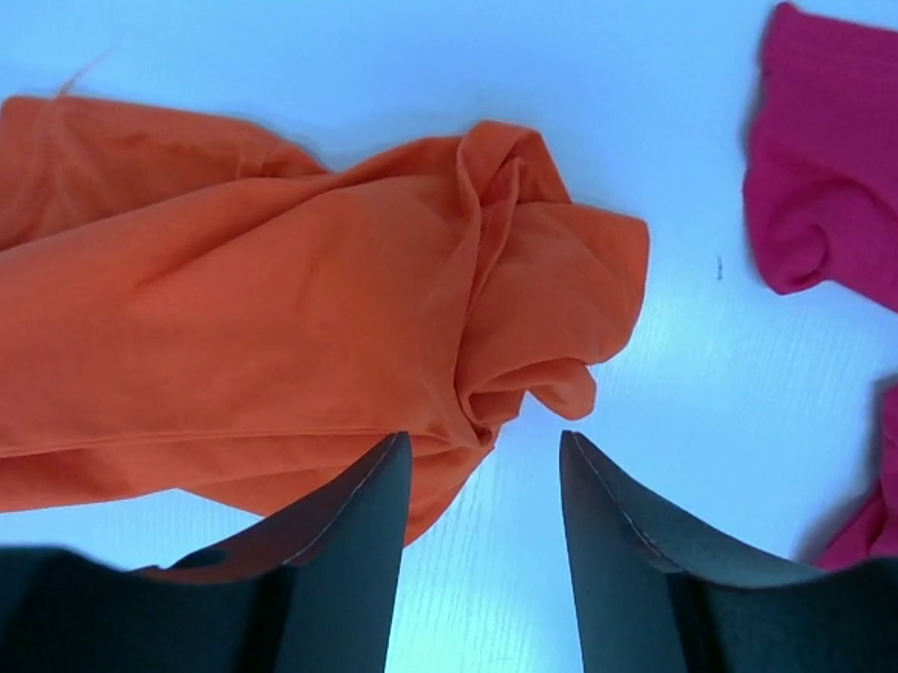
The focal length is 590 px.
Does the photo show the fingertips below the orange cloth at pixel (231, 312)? Yes.
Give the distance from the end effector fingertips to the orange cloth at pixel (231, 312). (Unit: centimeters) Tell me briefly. Around 18.7 cm, I'd say.
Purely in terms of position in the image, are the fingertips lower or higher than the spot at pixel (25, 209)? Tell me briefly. In the image, the fingertips appear lower than the spot at pixel (25, 209).
